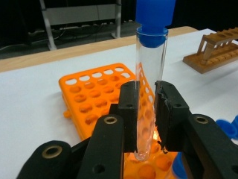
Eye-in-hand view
<question>If I drew a straight line from the surface at (153,80) to the surface at (221,22), how long would it be?</question>
<answer>Approximately 1329 millimetres.</answer>
<question>closer one? the surface at (80,37) / the tube located at (148,85)</question>
<answer>The tube located at (148,85), it seems.</answer>
<question>Determine whether the surface at (221,22) is positioned farther from the camera than the surface at (153,80).</question>
<answer>yes</answer>
<question>Is it the surface at (185,115) or the surface at (30,138) that's farther from the camera?</question>
<answer>The surface at (30,138) is further.</answer>
<question>Along the viewing direction, how far away is the surface at (158,80)?</question>
<answer>Roughly 79 millimetres from the viewpoint.</answer>
<question>Say the depth of the surface at (137,142).</question>
<answer>The depth is 95 millimetres.</answer>
